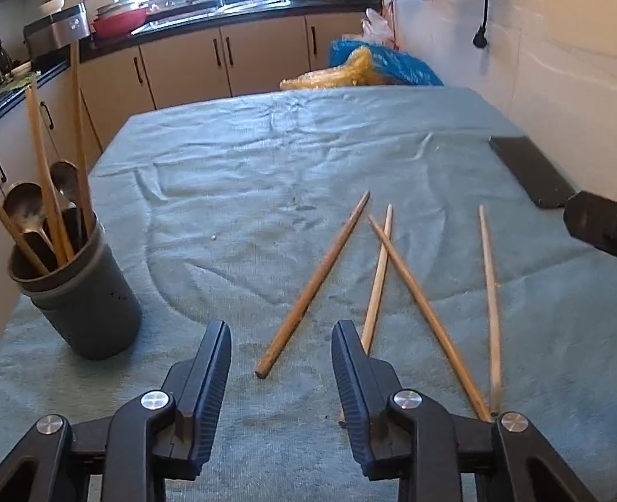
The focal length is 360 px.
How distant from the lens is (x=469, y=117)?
536 millimetres

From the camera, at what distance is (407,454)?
2.51 inches

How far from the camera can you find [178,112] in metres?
0.60

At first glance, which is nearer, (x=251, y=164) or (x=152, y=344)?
(x=152, y=344)

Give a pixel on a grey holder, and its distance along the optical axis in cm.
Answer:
(80,291), 20.5 cm

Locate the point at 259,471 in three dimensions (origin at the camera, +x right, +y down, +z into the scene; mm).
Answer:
(-28, 135, 190)

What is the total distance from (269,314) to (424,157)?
29.8 centimetres

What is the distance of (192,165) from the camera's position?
1.502ft

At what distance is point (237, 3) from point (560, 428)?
193.8cm

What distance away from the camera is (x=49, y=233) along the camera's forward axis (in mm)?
232

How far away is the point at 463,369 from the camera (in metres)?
0.23

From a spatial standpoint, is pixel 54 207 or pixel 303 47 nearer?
pixel 54 207

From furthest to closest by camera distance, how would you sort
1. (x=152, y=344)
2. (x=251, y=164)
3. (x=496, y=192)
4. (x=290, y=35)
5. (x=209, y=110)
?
(x=290, y=35) > (x=209, y=110) > (x=251, y=164) > (x=496, y=192) > (x=152, y=344)

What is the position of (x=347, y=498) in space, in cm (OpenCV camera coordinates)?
(2.6, 14.6, 17.6)

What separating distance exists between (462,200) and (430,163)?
3.15 inches

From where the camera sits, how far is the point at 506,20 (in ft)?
1.85

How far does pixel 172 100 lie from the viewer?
146.4 cm

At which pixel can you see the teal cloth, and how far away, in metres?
(285,150), 0.470 metres

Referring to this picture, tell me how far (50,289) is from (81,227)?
0.07 metres
